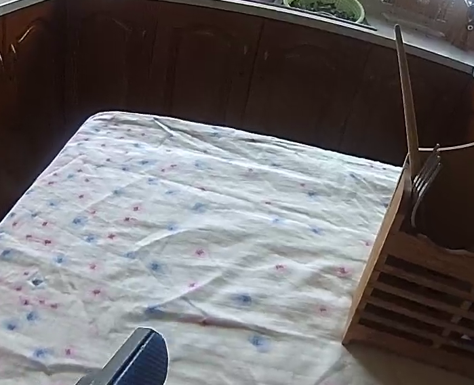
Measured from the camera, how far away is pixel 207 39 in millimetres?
1320

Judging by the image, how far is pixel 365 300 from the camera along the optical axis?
27.7cm

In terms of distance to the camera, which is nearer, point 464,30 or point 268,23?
point 268,23

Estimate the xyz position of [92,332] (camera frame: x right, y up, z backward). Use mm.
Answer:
(-109, -99, -282)

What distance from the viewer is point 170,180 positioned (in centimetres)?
45.5

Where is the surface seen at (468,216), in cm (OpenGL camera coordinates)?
(16.8, -1.7, -27.2)

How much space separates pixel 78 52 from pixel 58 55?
76 millimetres

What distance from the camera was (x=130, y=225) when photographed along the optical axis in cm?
38.3

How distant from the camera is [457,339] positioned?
0.263 m

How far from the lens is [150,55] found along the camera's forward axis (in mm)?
1376

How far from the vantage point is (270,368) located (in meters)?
0.277

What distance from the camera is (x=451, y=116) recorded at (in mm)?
1288

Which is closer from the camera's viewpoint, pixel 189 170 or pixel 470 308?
pixel 470 308

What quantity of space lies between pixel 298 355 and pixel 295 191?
0.714 ft

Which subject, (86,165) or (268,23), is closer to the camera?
(86,165)

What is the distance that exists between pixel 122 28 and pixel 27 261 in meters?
1.203

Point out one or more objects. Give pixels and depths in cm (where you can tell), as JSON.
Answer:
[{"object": "fork", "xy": [426, 183]}, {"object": "flowered tablecloth", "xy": [179, 230], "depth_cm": 38.8}]

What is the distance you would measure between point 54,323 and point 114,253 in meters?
0.087
